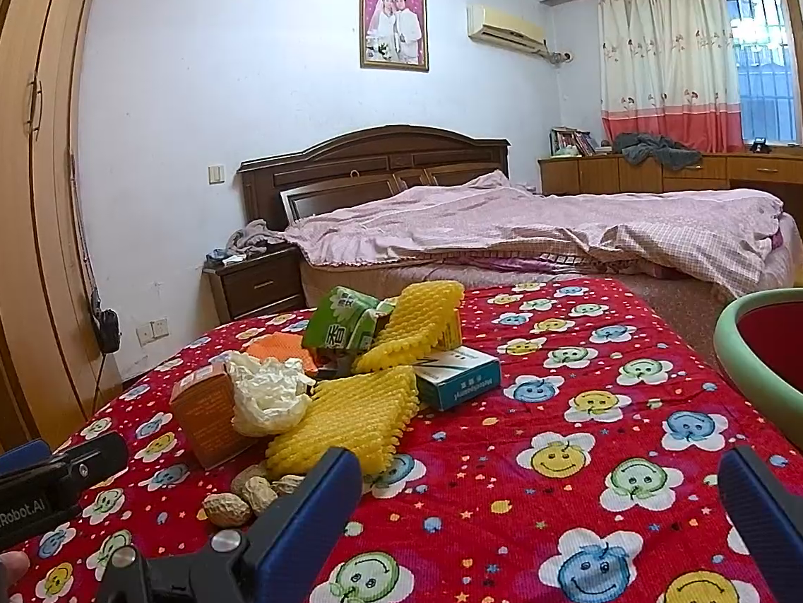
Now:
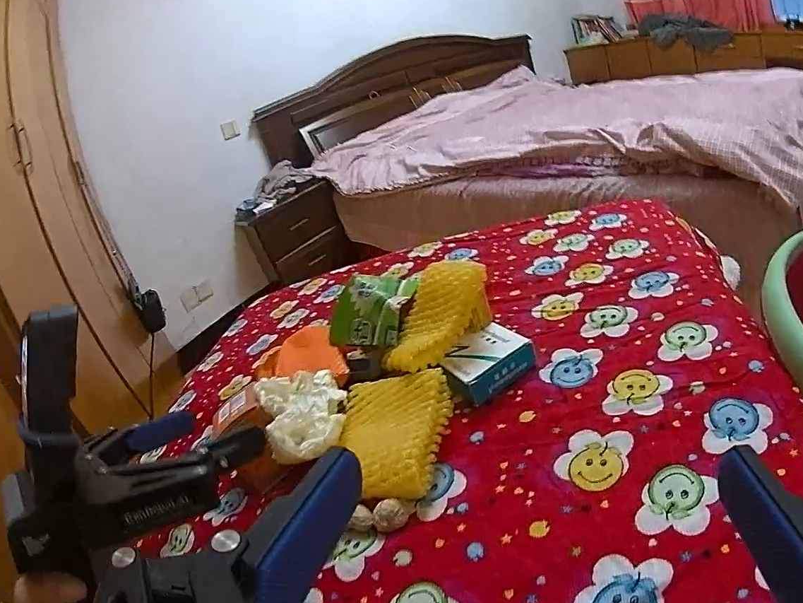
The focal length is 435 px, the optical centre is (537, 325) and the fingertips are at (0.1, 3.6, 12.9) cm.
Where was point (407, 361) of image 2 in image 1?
[379, 358]
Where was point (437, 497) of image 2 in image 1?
[395, 480]
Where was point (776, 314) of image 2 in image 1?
[729, 348]
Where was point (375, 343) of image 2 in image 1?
[348, 348]
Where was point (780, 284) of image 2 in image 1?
[732, 327]
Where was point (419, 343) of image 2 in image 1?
[394, 344]
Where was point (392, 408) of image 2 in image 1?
[359, 397]
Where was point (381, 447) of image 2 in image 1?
[344, 425]
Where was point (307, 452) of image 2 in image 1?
[268, 421]
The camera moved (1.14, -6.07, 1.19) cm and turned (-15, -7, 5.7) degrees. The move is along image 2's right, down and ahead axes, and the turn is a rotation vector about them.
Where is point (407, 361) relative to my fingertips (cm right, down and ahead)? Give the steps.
Same point in image 1: (379, 358)
Lens distortion: small
Without the rotation = (379, 358) rotated by (15, 7, -5.7) degrees = (434, 257)
Disparity in y = 257 - 361 = -104 px
Pixels from centre = 257 - 325 = -68 px
Depth = (focal length * move down - pixels from centre * move ahead) / disparity = (435 * (-6.07) - (-68) * 1.19) / (-104) = (-2640.45 - (-80.92)) / (-104) = -2559.53 / (-104) = 24.6 cm
Right of the camera: about -7.6 cm
Down from the camera: about 2.1 cm
From the fingertips = (right, down, depth) - fingertips = (-7.6, 2.1, 24.6) - (0.1, 3.6, 12.9) = (-7.7, -1.5, 11.7) cm
Is that point where the fingertips would close? no
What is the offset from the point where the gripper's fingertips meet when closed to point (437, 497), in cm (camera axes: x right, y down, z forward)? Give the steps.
Same point in image 1: (395, 480)
Lens distortion: large, but it mostly cancels out here
Without the rotation = (395, 480) rotated by (15, 7, -5.7) degrees = (467, 367)
Disparity in y = 367 - 497 = -130 px
Pixels from centre = 367 - 325 = 42 px
Depth = (focal length * move down - pixels from centre * move ahead) / disparity = (435 * (-6.07) - 42 * 1.19) / (-130) = (-2640.45 - 49.98) / (-130) = -2690.43 / (-130) = 20.7 cm
Right of the camera: about -5.1 cm
Down from the camera: about 8.8 cm
From the fingertips = (right, down, depth) - fingertips = (-5.1, 8.8, 20.7) - (0.1, 3.6, 12.9) = (-5.2, 5.2, 7.8) cm
Is that point where the fingertips would close? no
